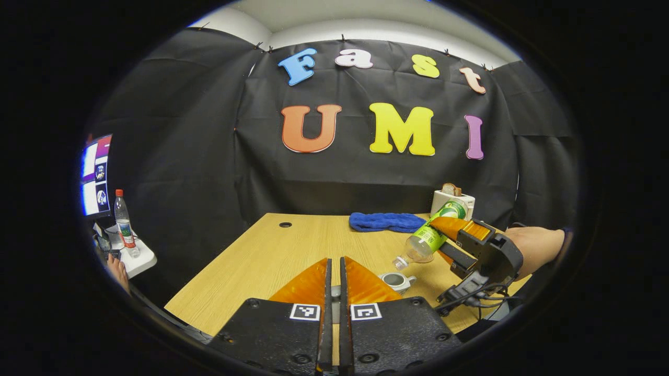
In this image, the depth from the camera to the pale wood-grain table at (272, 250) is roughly 453 mm.
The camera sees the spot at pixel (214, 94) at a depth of 552 mm.
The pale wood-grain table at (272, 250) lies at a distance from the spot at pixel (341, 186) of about 472 mm.
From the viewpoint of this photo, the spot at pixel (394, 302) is 65 mm away.
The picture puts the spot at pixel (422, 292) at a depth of 268 mm.
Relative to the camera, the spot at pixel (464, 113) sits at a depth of 655 mm.
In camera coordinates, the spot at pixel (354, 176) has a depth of 788 mm.
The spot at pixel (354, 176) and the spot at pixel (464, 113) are 824 mm apart.
